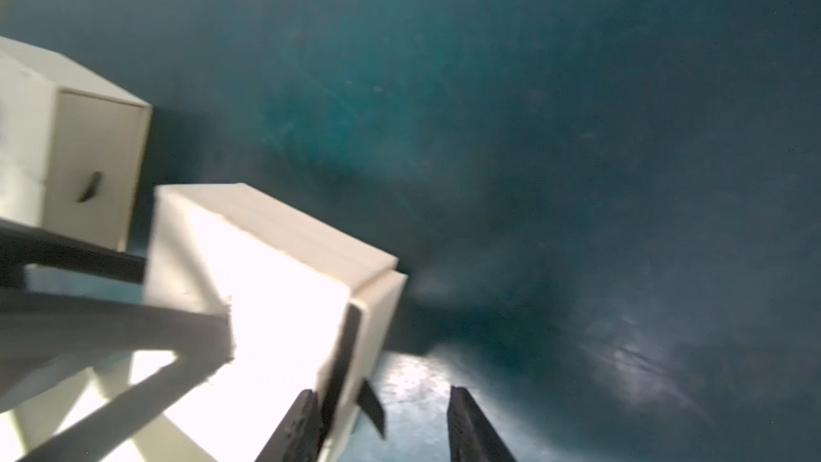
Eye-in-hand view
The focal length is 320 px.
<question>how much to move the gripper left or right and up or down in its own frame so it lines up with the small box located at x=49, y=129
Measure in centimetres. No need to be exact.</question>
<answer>left 13 centimetres; up 6 centimetres</answer>
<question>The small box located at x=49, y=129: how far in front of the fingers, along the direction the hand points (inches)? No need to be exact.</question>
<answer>3 inches</answer>
